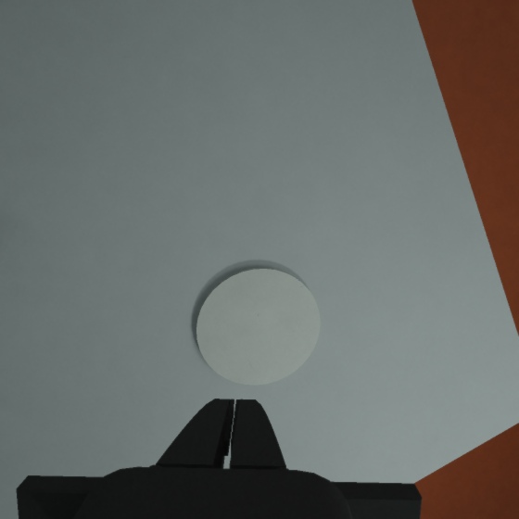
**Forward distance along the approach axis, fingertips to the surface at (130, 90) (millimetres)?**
Approx. 87 mm.

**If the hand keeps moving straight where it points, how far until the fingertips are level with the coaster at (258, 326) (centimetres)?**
Approx. 11.4 cm.

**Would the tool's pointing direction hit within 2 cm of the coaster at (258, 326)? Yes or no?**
Yes.

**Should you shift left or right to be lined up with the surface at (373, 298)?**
Right.

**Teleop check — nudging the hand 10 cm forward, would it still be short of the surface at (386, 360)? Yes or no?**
Yes.

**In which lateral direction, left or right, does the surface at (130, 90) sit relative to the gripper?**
Left.

